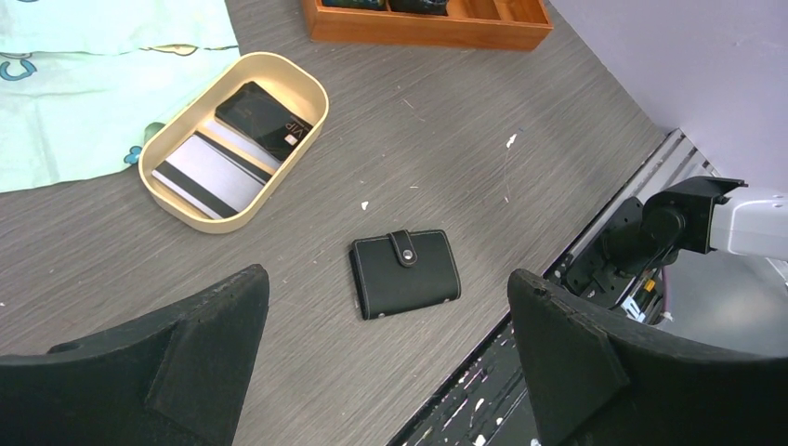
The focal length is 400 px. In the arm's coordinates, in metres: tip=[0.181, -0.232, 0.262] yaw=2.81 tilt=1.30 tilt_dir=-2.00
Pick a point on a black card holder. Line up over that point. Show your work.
Black card holder: pixel (406, 276)
Where the gripper would land: (299, 346)
Offset right in the image ≈ 0.096 m
Offset up in the image ≈ 0.070 m
Image right, in the arm's axes = (cos(yaw), sin(yaw)) = (cos(2.81), sin(2.81)) = (-0.946, 0.326)
Image up, in the arm's axes = (-sin(yaw), cos(yaw)) = (-0.326, -0.946)
Move = offset right × image right + offset up × image up = 0.096 × (-0.946, 0.326) + 0.070 × (-0.326, -0.946) = (-0.114, -0.035) m
Goal = tip + move = (0.181, -0.232) + (-0.114, -0.035) = (0.067, -0.267) m
Length of the move = √((-0.114)² + (-0.035)²) = 0.119 m
Already lined up (within 0.02 m)? 0.119 ≥ 0.02, so no
